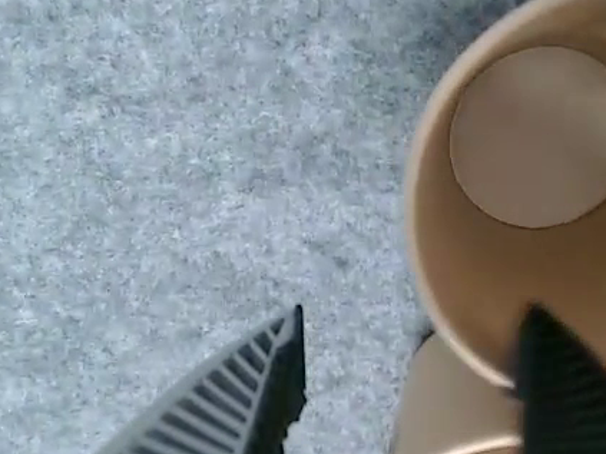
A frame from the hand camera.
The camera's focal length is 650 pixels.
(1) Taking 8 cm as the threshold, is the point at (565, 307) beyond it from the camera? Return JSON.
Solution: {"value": true}
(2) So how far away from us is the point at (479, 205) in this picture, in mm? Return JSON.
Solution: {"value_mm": 195}
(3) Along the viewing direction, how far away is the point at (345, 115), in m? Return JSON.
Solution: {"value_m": 0.191}
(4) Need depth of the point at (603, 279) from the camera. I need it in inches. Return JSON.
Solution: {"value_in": 6.2}
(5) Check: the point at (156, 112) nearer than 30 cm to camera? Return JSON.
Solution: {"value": true}
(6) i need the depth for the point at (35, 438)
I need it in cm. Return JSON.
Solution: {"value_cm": 23.6}
